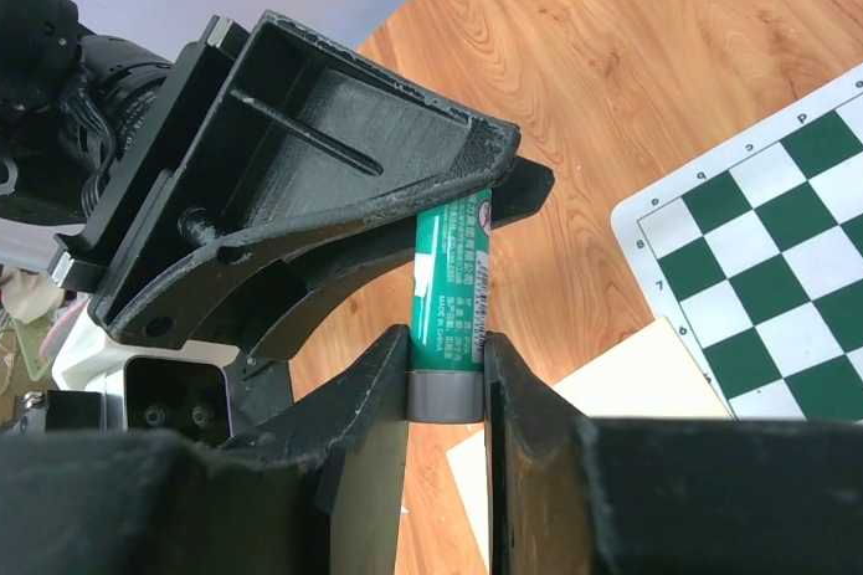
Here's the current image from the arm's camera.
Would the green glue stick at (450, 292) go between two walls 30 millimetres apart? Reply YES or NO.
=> YES.
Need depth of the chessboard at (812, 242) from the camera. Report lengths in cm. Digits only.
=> 34.6
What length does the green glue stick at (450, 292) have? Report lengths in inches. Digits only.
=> 2.1
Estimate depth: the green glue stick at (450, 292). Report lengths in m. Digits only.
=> 0.129
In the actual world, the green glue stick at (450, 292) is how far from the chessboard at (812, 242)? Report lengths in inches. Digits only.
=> 12.5
